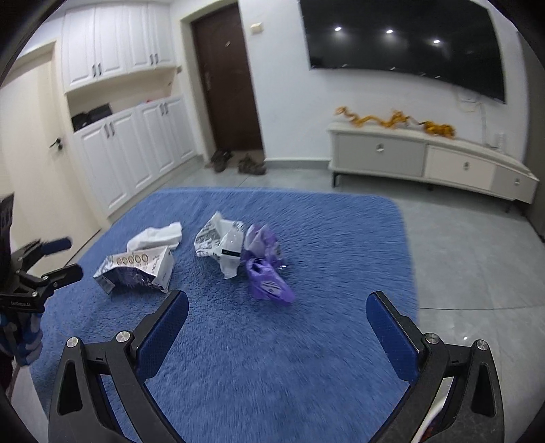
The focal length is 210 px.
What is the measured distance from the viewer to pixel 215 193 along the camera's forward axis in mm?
439

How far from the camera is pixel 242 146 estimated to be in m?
2.447

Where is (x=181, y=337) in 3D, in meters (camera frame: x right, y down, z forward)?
(-0.100, 0.110, 0.183)

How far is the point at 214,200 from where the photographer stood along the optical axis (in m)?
0.411

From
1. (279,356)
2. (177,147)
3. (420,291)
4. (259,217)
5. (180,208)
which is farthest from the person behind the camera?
(177,147)

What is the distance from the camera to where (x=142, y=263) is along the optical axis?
8.93 inches

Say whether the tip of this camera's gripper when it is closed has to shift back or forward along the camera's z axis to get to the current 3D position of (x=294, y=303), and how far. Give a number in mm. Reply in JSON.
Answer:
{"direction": "forward", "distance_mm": 75}

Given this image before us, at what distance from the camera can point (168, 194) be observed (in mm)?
483

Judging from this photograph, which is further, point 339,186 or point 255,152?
point 255,152

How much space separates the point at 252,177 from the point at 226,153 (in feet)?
2.409

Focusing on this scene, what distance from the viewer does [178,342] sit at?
0.179 m

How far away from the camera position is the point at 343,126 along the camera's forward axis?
1170mm

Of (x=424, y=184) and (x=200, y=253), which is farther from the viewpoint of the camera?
(x=424, y=184)

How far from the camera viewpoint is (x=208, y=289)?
0.233m

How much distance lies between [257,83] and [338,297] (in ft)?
5.599

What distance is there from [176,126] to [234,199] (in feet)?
7.534

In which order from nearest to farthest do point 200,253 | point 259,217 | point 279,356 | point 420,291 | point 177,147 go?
point 279,356, point 200,253, point 259,217, point 420,291, point 177,147

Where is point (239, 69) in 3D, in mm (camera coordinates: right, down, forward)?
(-420, -1833, 1803)

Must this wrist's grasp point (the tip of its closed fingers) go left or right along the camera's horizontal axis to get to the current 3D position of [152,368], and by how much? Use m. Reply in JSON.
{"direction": "left", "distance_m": 0.053}

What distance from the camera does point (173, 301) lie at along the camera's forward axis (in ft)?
0.308

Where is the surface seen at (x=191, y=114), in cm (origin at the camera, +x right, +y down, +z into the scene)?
(-104.8, -145.0, 212.9)

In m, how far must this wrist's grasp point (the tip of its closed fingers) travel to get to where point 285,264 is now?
0.121

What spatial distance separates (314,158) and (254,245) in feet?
5.106

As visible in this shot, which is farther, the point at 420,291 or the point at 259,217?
the point at 420,291

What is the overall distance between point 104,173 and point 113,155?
188mm

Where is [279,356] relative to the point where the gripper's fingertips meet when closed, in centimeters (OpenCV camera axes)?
(0.1, 7.2, 3.2)

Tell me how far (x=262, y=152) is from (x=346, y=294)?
2290 millimetres
